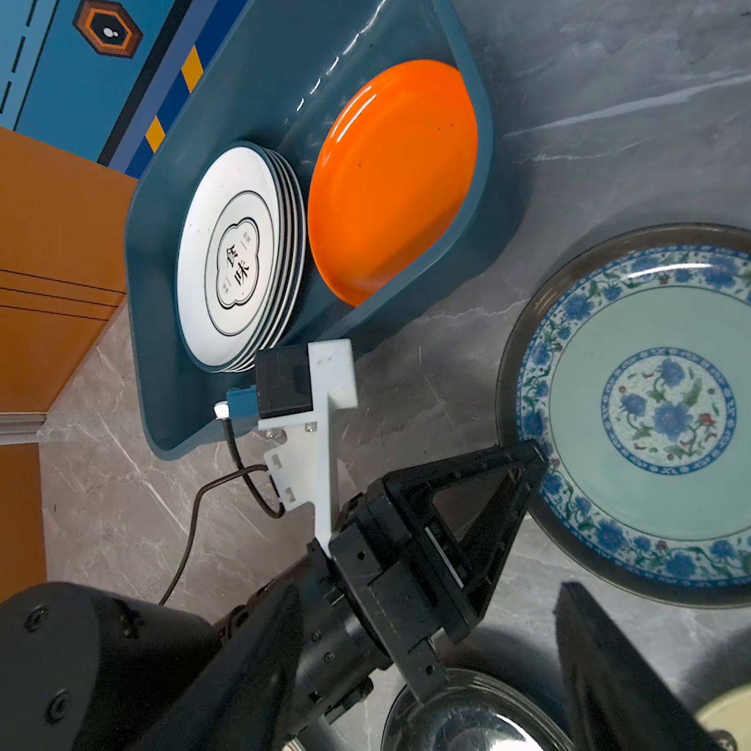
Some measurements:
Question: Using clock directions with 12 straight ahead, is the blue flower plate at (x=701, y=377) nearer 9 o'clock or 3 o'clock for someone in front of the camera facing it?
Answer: 9 o'clock.

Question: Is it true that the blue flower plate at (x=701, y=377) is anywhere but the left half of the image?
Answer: Yes.

